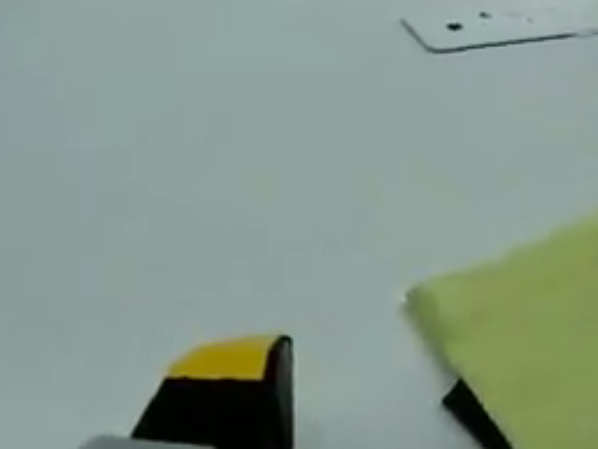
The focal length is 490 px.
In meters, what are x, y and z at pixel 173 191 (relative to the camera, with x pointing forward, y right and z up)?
(0.233, -0.062, 0.013)

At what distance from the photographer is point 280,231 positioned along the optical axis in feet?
0.696

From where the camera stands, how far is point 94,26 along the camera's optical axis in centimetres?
36.4

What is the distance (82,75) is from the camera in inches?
12.30

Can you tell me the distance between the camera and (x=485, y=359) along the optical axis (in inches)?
6.18

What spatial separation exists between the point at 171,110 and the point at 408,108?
0.138 m

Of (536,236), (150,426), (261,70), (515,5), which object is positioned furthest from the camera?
(515,5)

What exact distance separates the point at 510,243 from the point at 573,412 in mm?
81

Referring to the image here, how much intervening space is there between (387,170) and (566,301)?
0.103m

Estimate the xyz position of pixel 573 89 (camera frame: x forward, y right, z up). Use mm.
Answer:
(265, 171, 84)

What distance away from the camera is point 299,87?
28.3cm

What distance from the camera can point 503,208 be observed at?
207mm

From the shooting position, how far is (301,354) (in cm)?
17.4

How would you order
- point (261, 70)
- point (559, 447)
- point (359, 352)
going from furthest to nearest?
point (261, 70), point (359, 352), point (559, 447)

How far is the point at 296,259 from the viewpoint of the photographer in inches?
7.95

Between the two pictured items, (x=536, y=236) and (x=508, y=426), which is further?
(x=536, y=236)

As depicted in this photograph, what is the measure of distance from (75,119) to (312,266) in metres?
0.183

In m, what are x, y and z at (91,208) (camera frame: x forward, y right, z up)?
(0.230, -0.105, 0.003)

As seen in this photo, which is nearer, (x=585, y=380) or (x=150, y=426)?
(x=150, y=426)

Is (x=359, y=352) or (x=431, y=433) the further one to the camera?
(x=359, y=352)

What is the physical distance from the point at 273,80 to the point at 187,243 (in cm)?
12.5

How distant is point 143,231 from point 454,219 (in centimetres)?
14.0

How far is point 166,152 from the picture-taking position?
25.3 centimetres
